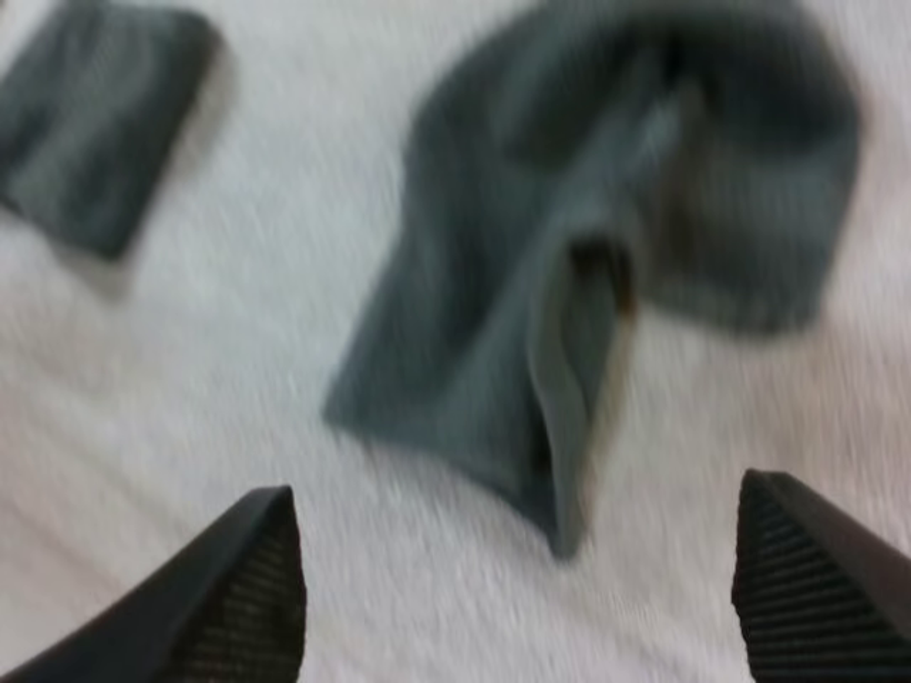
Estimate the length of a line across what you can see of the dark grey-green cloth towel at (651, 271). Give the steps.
Physical span ≈ 19.4 cm
Endpoints: (405, 195), (807, 320)
Span in pixels = sqrt((807 - 405)^2 + (320 - 195)^2) = 421 px
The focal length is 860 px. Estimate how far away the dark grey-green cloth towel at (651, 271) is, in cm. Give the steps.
Distance from the camera = focal length * physical span / span in pixels = 860 * 19.4 / 421 = 39.6 cm
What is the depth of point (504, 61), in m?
0.414
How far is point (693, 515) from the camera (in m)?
0.337
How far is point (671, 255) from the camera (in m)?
0.361
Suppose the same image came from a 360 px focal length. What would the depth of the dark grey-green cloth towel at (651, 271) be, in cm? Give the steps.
Distance from the camera = focal length * physical span / span in pixels = 360 * 19.4 / 421 = 16.6 cm
